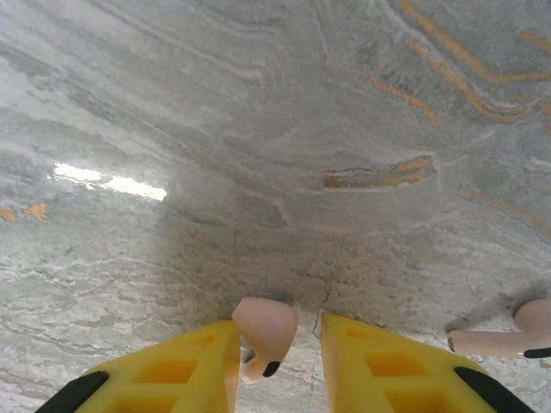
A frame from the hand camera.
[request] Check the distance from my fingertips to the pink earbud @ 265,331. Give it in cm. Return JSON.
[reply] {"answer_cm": 1.0}
